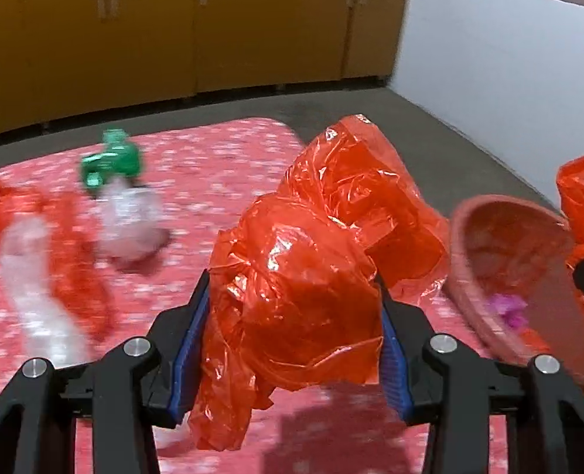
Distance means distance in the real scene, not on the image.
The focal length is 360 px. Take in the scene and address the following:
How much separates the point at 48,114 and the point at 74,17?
45.4 cm

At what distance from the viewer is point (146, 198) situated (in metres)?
0.27

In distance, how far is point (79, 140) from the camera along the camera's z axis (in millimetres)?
1324

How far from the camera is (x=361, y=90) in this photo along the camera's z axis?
1.92 meters

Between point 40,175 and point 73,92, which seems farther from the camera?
point 73,92

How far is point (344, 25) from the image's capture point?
159.8 cm

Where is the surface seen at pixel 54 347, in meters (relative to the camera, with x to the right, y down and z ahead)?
(-0.133, 0.068, 0.167)

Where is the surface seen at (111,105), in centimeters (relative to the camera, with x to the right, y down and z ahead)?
(-82.2, -56.7, 140.4)

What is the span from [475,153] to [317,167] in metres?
1.68

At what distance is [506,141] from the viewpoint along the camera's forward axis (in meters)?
1.39

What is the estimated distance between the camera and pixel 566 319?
1.248ft

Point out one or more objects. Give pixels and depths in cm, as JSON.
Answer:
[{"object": "crumpled plastic bags", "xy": [293, 303], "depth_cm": 9.0}, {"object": "cabinets", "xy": [118, 40], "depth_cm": 121.2}]

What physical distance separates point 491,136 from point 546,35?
566 millimetres

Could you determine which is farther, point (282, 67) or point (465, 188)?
point (282, 67)

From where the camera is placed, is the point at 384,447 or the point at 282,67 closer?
the point at 384,447

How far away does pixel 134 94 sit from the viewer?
55.86 inches

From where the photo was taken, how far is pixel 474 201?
37.3 cm

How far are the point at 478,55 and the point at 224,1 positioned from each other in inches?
46.95
